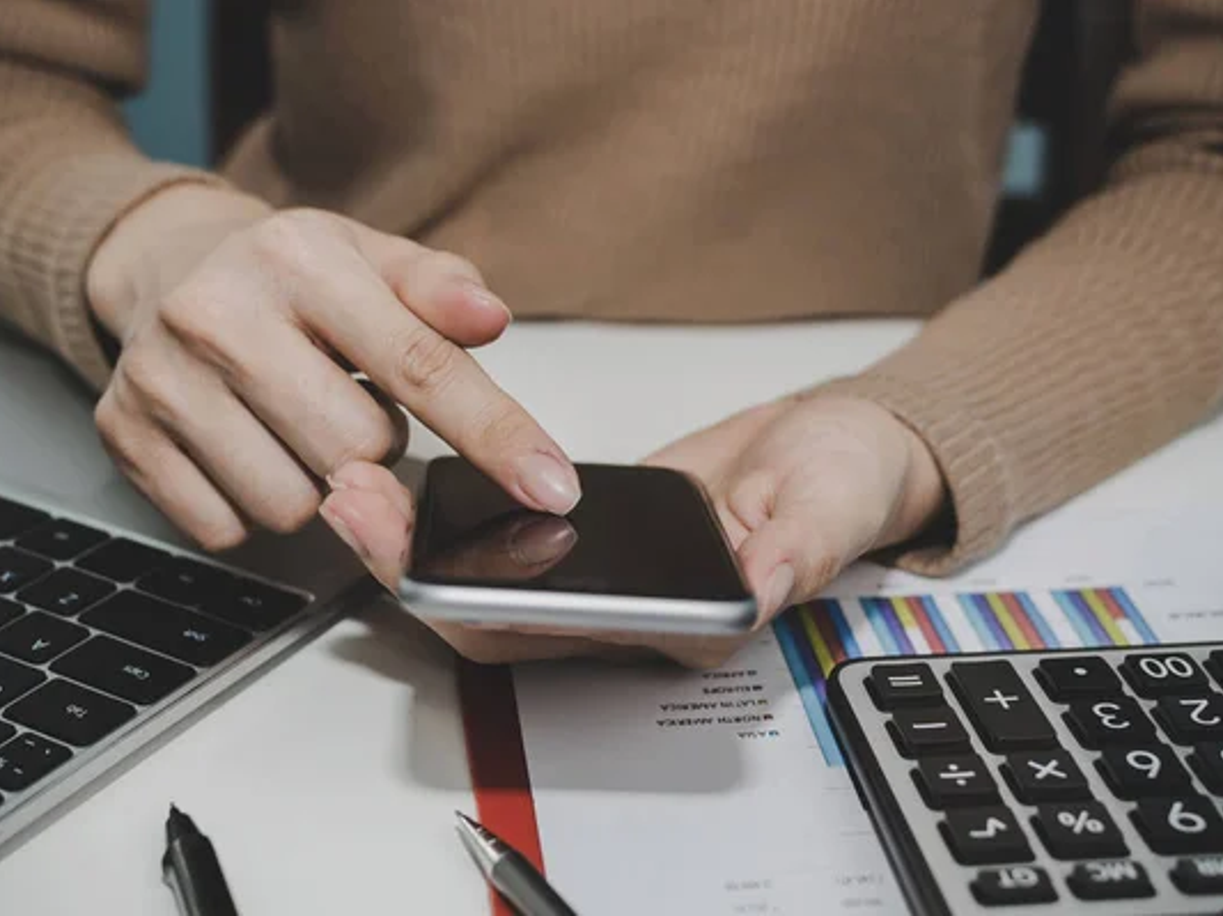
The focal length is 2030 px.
The smartphone is at a depth of 17.1 inches.
Looking through the camera, the ribbed sweater cuff @ (83, 239) is about 22.3 inches away.
